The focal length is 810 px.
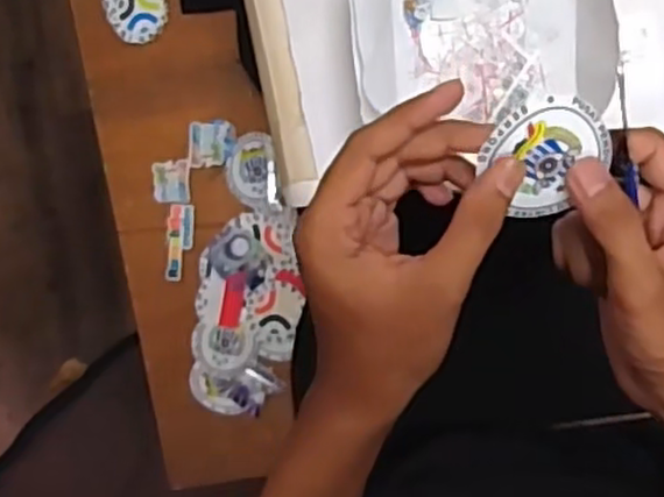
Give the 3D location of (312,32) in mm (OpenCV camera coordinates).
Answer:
(-13, -151, 565)

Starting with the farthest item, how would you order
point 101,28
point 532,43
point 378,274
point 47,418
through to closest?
point 47,418 → point 101,28 → point 532,43 → point 378,274

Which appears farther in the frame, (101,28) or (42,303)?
(42,303)

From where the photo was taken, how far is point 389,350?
0.354 m

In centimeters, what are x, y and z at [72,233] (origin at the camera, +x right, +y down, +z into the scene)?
(-53.1, -3.1, 167.7)

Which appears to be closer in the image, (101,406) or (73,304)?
(101,406)

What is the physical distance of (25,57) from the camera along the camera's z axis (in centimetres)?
164.4

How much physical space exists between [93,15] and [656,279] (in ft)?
1.952

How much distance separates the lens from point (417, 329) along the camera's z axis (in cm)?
35.4

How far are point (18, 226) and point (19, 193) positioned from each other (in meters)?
0.066

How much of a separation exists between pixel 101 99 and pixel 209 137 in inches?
4.32

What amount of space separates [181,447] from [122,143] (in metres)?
0.288

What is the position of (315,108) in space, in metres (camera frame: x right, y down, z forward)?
(-0.012, -0.098, 0.570)

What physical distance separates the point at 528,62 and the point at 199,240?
0.355 meters

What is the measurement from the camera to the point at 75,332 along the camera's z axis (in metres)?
1.688

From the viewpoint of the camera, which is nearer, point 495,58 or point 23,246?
point 495,58

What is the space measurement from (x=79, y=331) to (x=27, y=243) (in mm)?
207

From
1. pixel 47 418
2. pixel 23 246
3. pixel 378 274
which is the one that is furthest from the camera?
pixel 23 246

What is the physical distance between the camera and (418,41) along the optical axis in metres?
0.545

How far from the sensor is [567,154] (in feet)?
1.186

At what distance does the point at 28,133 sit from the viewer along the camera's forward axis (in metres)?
1.648

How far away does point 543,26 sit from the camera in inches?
20.91

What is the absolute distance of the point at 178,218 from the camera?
2.502 ft
